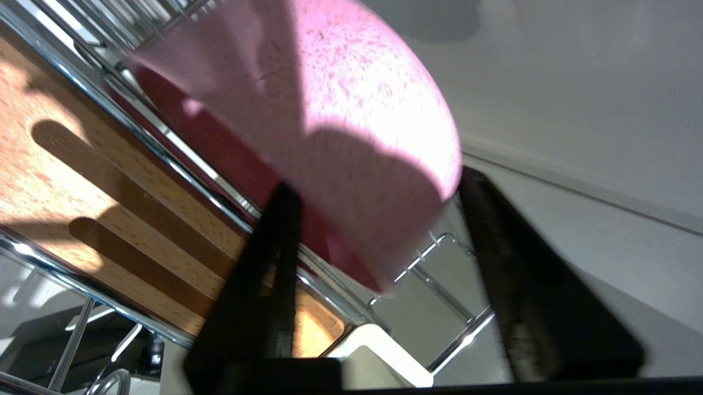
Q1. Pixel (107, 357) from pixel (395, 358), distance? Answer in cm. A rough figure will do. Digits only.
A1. 54

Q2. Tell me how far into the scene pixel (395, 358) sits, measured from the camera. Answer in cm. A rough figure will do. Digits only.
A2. 19

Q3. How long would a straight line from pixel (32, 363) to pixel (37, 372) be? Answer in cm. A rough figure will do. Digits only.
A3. 5

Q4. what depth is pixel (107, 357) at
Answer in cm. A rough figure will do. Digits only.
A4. 53

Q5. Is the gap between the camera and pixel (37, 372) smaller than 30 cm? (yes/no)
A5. no

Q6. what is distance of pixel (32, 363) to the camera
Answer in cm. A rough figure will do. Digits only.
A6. 55

